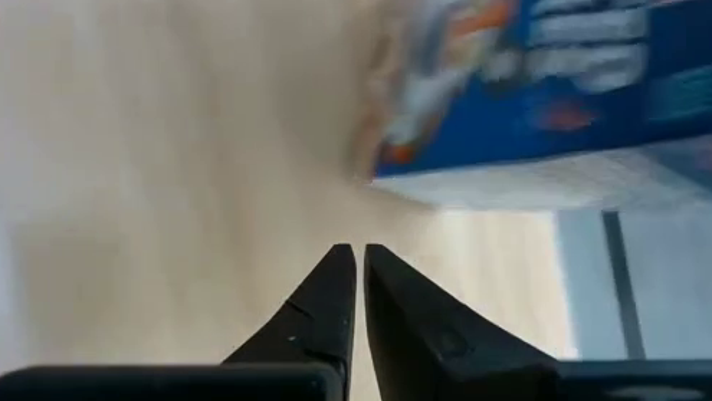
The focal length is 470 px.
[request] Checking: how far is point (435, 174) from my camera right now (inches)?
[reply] 5.0in
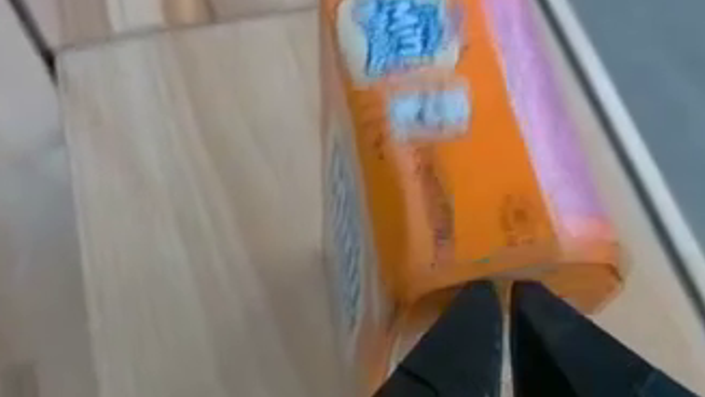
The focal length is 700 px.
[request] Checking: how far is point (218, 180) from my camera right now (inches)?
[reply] 10.1in
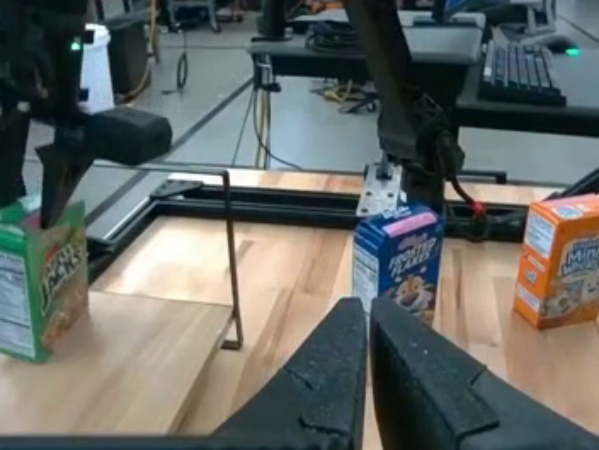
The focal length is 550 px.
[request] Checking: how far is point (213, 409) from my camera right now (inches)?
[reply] 17.9in
